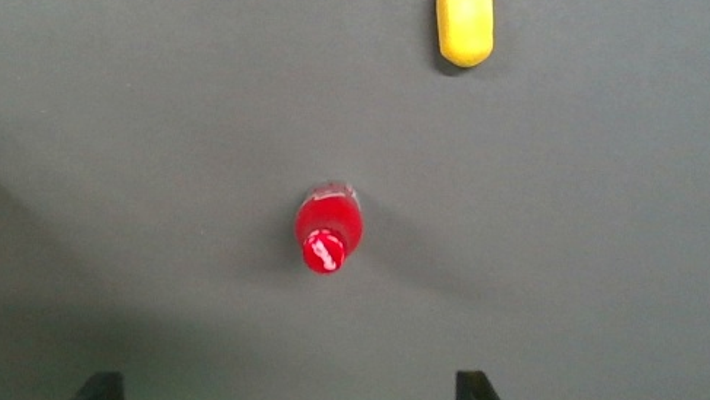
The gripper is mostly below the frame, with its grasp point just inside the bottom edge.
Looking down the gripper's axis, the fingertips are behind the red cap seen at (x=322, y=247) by 198 mm.
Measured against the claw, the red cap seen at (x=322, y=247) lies right.
